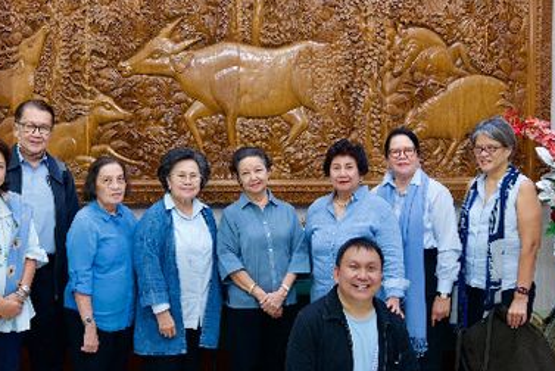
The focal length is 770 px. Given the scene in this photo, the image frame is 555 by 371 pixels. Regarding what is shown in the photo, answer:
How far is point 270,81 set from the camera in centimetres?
428

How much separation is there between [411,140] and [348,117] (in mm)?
961

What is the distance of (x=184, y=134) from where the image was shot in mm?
4273

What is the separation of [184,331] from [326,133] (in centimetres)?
158

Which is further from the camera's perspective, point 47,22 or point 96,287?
point 47,22

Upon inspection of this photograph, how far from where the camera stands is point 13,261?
9.73 ft

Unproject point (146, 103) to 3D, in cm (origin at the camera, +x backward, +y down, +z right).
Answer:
(-424, -45, -73)

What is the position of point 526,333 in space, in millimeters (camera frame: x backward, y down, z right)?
(-3326, 623, 1044)

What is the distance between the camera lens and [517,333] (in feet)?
10.9

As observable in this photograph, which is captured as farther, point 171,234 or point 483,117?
point 483,117

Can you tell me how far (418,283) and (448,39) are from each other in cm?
164

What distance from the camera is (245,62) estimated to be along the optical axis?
4.27 m

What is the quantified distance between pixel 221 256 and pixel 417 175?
3.12ft

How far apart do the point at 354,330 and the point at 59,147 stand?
6.88 feet

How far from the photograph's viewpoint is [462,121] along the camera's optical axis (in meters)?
4.39

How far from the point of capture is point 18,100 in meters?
4.12

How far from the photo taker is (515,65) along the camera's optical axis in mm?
4383

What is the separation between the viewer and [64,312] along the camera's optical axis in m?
3.39

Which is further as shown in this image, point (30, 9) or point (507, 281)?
point (30, 9)

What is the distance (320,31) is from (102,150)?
138 cm

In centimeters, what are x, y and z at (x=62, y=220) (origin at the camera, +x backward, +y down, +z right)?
(-345, 16, -98)
